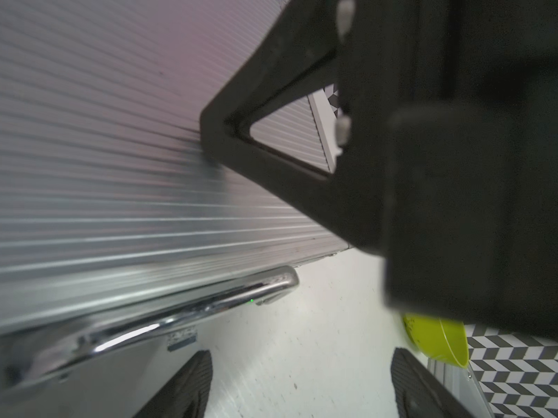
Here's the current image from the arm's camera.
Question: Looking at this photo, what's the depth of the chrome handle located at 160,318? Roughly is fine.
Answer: It's about 7 cm away.

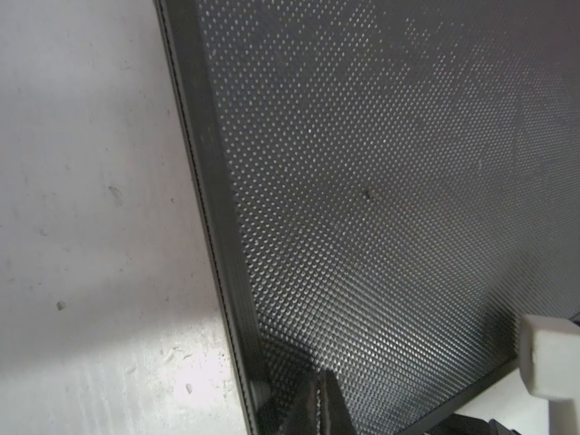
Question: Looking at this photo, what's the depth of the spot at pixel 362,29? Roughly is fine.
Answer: It's about 11 cm away.

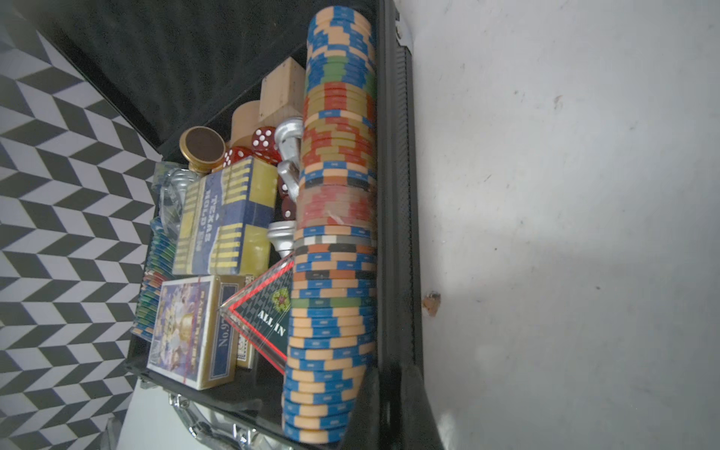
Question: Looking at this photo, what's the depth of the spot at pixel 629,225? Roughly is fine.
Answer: It's about 8 cm away.

